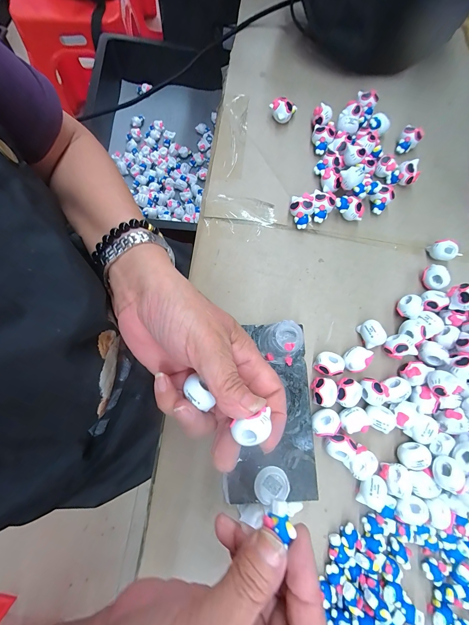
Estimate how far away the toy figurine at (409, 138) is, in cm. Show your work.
Opposite edges: (419, 127), (397, 154)
Real size ~ 4.4 cm
Apparent size = sqrt((419 - 397)**2 + (154 - 127)**2) = 35 px
Focal length ~ 260 px
Distance = focal length * real size / apparent size = 260 * 4.4 / 35 = 32.7 cm
